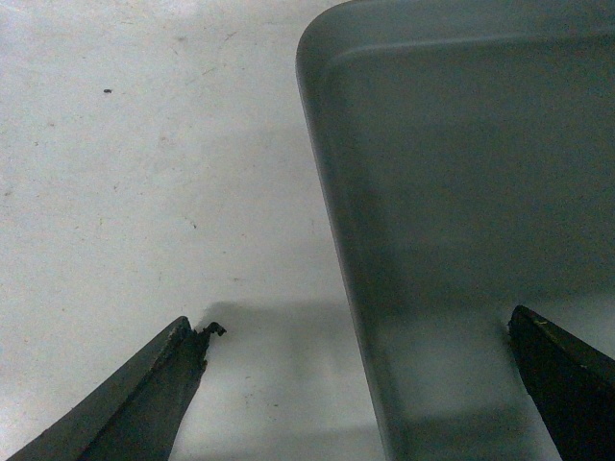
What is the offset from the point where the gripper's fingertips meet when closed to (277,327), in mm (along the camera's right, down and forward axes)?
(-19, 2, 6)

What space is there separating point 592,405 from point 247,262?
89 millimetres

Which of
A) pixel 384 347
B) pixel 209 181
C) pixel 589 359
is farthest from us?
pixel 209 181

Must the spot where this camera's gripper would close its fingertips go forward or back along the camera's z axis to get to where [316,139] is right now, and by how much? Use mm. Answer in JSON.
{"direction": "forward", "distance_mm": 32}

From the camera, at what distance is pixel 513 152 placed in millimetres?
136

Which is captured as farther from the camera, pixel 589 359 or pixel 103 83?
pixel 103 83

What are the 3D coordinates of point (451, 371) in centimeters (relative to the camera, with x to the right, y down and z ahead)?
(3.7, 3.6, 10.1)

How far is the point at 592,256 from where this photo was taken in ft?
0.389

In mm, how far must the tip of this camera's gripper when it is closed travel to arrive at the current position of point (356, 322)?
8

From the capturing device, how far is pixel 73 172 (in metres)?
0.129

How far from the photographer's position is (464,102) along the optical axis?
14.5 cm

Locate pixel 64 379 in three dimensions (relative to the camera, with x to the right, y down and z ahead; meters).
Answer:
(-0.064, 0.037, 0.099)

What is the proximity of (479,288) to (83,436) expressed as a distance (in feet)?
0.330

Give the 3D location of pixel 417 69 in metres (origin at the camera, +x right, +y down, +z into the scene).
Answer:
(0.041, -0.066, 0.151)

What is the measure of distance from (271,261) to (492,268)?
6.6cm

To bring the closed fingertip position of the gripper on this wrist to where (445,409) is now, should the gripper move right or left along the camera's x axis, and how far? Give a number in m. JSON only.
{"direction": "right", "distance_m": 0.025}

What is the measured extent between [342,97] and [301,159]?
3.1 cm

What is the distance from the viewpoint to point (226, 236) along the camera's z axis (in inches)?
4.69

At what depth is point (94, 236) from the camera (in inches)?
4.65

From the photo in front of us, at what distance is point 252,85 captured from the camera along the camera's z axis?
148mm

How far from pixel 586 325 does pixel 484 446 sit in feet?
0.154

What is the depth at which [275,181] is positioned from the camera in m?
0.129

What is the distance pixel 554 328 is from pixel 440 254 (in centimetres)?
3.7

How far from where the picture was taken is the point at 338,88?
14.5cm

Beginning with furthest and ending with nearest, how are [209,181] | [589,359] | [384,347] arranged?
[209,181] → [384,347] → [589,359]

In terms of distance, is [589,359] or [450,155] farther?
[450,155]

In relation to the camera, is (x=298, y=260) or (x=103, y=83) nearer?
(x=298, y=260)
